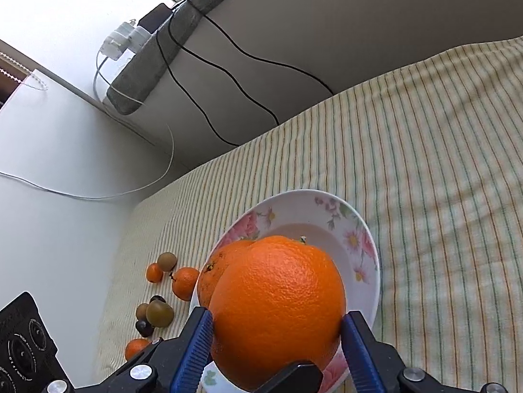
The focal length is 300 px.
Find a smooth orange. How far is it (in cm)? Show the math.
Pixel: (217, 256)
Opposite edges: (198, 296), (238, 240)
Span in the image = √((238 − 198)² + (296 − 240)²) = 69 px
Actual span ≈ 5.3 cm
Distance from the camera = focal length × actual span ÷ span in the image = 300 × 5.3 ÷ 69 = 23.0 cm
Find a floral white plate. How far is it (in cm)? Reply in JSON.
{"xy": [318, 216], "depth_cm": 22.3}
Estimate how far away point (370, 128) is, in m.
0.252
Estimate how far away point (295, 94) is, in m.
0.475
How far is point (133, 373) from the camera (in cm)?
7.0
